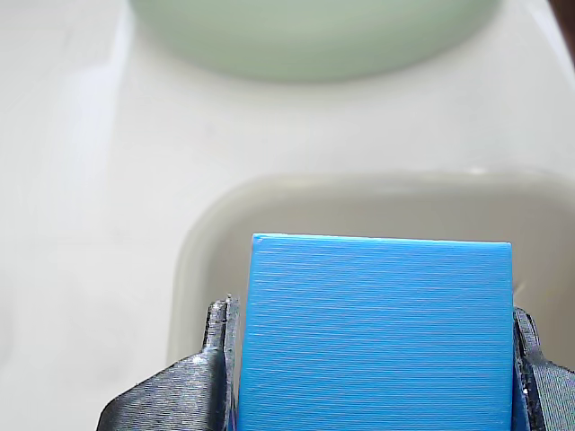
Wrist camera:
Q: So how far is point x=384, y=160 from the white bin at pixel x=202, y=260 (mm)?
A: 128 millimeters
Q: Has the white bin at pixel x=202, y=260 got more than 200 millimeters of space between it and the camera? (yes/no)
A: yes
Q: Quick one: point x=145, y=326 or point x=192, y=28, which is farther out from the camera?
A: point x=192, y=28
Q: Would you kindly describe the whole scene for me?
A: A bright blue block with a finely lined surface sits between two dark, ridged gripper jaws in the foreground. Behind it is an off-white container with rounded corners, resting on a pale surface. Part of a blurry, light green object with a curved edge is visible at the top.
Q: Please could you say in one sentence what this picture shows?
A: The picture shows a gripper holding a blue block over an off-white container, with part of a pale green rounded object in the background.
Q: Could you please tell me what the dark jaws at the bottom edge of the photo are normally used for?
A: They are normally used for gripping and holding objects.
